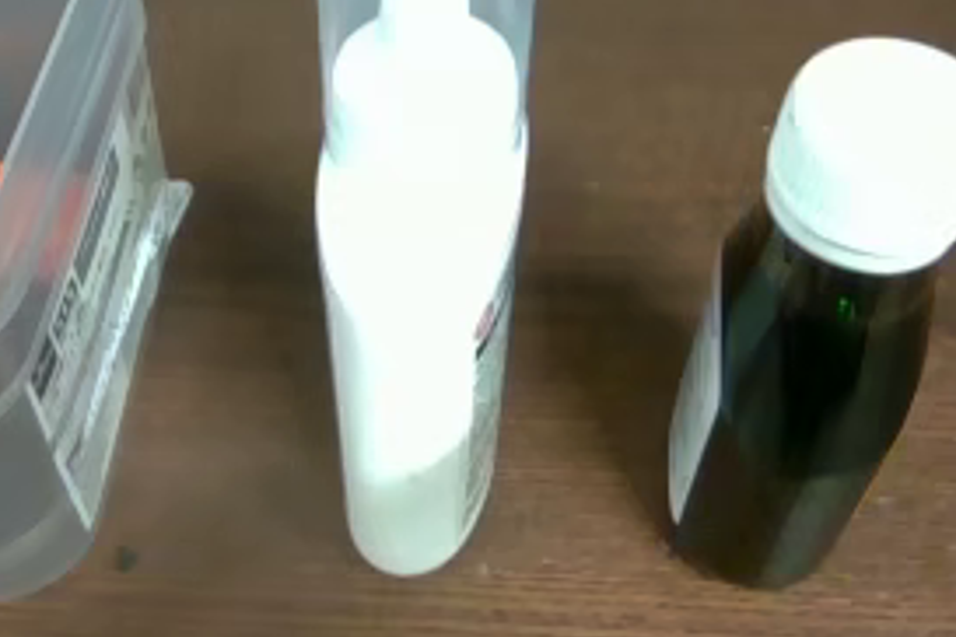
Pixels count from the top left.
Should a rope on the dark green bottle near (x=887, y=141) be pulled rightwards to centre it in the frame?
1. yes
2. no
2.

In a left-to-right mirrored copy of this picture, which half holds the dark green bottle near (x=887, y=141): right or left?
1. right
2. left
2.

